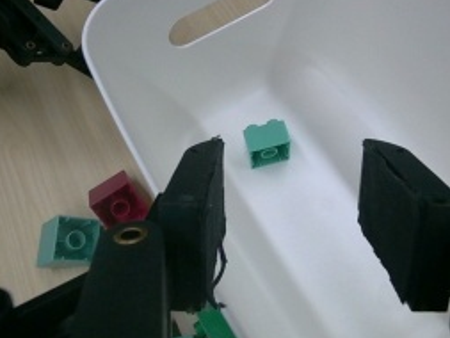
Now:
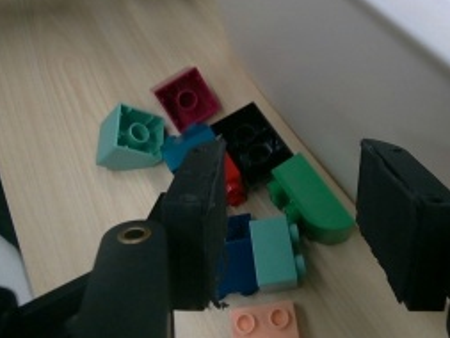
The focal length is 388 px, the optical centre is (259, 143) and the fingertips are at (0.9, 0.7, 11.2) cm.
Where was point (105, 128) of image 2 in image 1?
[46, 233]
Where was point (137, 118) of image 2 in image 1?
[75, 224]
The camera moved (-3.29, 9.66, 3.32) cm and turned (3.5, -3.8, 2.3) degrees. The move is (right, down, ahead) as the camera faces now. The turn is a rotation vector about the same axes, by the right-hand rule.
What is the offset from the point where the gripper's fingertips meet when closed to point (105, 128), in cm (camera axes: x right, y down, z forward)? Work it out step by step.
Same point in image 1: (46, 233)
Lens distortion: small
Corrected for the turn = (46, 233) rotated by (-3.5, 3.8, -2.3) degrees = (79, 263)
Shift in y = 263 - 128 = 135 px
Pixels from centre = 263 - 143 = 120 px
Depth = (focal length * move down - pixels from centre * move ahead) / shift = (388 * 9.66 - 120 * 3.32) / 135 = (3748.08 - 398.4) / 135 = 3349.68 / 135 = 24.8 cm
Right of the camera = (x - centre x) * depth / focal length = (105 - 259) * 24.8 / 388 = -9.8 cm
Down from the camera = (y - centre y) * depth / focal length = (128 - 143) * 24.8 / 388 = -1.0 cm
Offset = (right, down, depth) - fingertips = (-9.8, -1.0, 24.8) - (0.9, 0.7, 11.2) = (-10.7, -1.7, 13.6) cm
Between the fingers? no
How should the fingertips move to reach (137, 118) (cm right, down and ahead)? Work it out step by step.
Same point in image 1: (75, 224)
Lens distortion: small
Corrected for the turn = (75, 224) rotated by (-3.5, 3.8, -2.3) degrees = (107, 253)
Shift in y = 253 - 118 = 135 px
Pixels from centre = 253 - 143 = 110 px
Depth = (focal length * move down - pixels from centre * move ahead) / shift = (388 * 9.66 - 110 * 3.32) / 135 = (3748.08 - 365.2) / 135 = 3382.88 / 135 = 25.1 cm
Right of the camera = (x - centre x) * depth / focal length = (137 - 259) * 25.1 / 388 = -7.9 cm
Down from the camera = (y - centre y) * depth / focal length = (118 - 143) * 25.1 / 388 = -1.6 cm
Offset = (right, down, depth) - fingertips = (-7.9, -1.6, 25.1) - (0.9, 0.7, 11.2) = (-8.8, -2.3, 13.9) cm
Between the fingers? no
